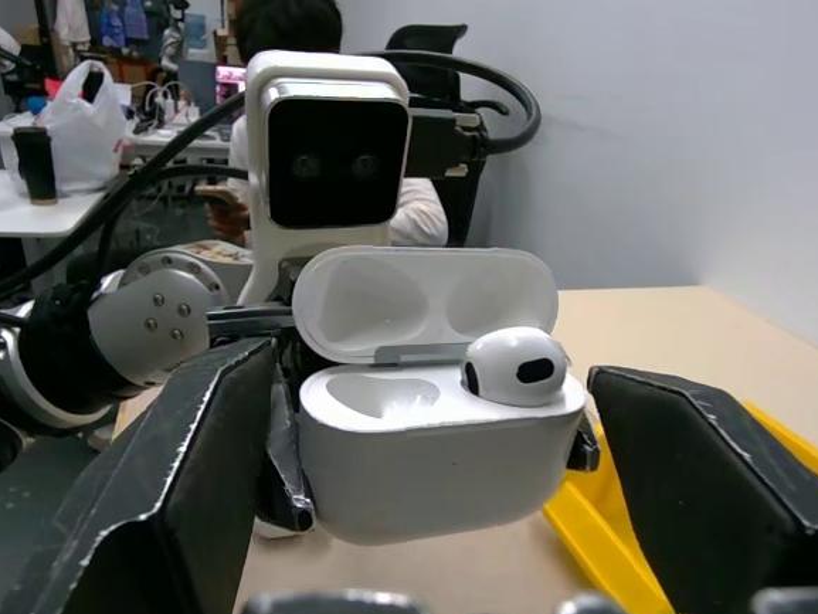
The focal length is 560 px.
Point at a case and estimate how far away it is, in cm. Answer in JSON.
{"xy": [409, 457], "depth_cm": 8.9}
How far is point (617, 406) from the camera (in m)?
0.09
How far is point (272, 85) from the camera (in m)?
0.15
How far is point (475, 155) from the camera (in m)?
0.19
